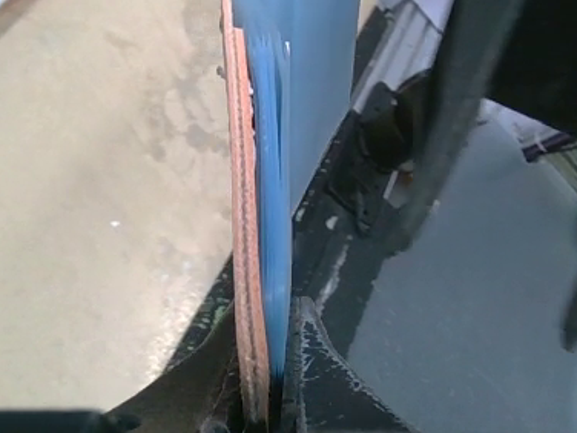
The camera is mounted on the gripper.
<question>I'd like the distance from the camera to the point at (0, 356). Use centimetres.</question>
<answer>40.1 cm</answer>
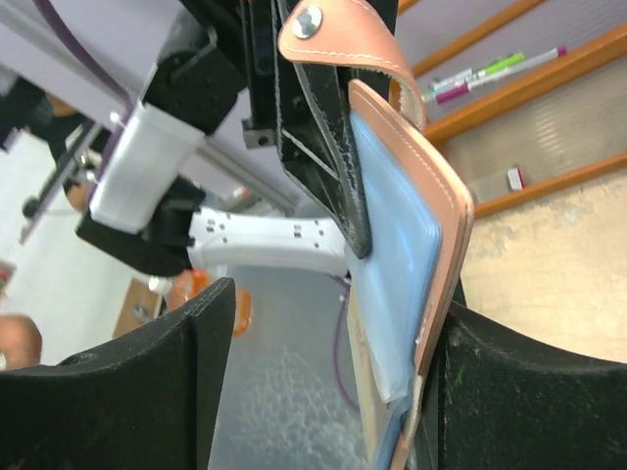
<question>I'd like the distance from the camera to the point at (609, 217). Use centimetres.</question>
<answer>43.7 cm</answer>
